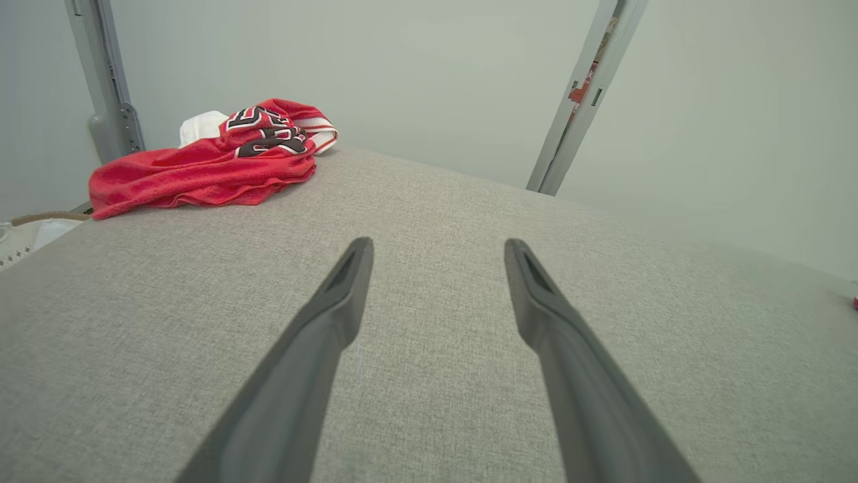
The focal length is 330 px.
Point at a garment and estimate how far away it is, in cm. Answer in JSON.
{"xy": [233, 168], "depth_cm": 29.9}
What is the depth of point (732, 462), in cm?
19.1
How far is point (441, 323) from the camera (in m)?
0.233
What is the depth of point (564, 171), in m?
0.752
